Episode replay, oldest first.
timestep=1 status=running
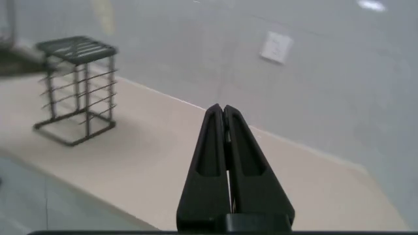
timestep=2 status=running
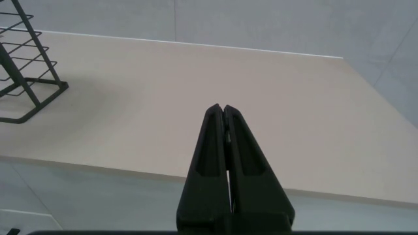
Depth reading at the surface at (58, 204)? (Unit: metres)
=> around 0.482 metres
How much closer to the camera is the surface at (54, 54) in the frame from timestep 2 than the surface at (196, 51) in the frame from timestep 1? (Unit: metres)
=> 0.157 metres
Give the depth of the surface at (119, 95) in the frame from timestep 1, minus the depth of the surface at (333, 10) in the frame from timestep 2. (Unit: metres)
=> 0.147 metres
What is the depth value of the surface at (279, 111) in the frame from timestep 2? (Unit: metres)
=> around 0.466 metres
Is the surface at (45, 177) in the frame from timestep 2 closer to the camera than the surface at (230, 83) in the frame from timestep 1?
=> yes
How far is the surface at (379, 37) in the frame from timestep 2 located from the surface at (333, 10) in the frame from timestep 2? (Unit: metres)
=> around 0.199 metres
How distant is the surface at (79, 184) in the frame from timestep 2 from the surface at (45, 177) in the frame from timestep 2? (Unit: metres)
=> around 0.066 metres
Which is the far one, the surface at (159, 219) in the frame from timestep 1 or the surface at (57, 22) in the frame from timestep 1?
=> the surface at (57, 22) in the frame from timestep 1
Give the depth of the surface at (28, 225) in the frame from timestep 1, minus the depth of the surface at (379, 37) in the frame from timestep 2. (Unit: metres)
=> -0.218 metres
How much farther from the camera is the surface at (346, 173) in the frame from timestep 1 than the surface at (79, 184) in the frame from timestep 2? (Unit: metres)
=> 0.192 metres
